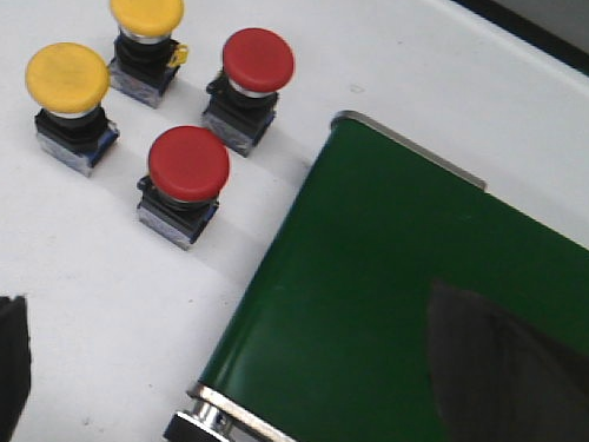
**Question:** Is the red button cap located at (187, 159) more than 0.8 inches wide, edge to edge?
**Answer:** Yes.

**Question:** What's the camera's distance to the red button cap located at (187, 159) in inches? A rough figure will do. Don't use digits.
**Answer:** Ten inches.

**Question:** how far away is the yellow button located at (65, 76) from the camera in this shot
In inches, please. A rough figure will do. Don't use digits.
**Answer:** Eleven inches.

